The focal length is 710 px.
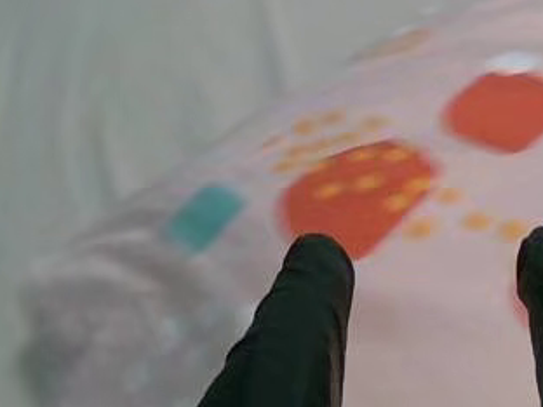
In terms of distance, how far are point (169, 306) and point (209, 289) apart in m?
0.023

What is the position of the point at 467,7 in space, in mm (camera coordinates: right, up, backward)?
(113, 113, -396)

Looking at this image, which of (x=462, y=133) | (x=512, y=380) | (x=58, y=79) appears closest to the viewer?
(x=512, y=380)

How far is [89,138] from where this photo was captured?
60.4cm

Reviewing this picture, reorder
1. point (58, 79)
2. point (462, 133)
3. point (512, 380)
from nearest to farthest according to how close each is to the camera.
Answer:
point (512, 380) < point (462, 133) < point (58, 79)

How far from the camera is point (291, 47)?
2.123 feet

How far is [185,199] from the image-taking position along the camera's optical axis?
13.30 inches

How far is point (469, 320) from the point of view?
26.8cm

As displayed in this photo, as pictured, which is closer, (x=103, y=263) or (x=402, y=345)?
(x=402, y=345)

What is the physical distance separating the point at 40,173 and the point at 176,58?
0.516 feet

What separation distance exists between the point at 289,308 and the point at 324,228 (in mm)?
220

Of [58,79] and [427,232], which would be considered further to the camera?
[58,79]

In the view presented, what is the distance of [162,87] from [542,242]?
561 mm

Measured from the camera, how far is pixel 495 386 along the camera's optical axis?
0.254 m

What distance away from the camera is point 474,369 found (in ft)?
0.849

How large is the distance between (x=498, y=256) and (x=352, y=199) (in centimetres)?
6.7

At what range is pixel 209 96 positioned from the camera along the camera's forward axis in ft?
2.025

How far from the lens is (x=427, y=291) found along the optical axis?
278mm

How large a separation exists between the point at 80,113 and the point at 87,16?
0.143m

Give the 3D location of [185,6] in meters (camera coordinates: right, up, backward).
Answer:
(-0.083, 0.194, -0.709)

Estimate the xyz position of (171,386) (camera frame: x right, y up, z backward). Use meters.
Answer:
(-0.041, -0.078, -0.319)

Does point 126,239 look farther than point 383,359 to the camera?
Yes

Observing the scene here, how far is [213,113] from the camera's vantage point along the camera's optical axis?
602 millimetres
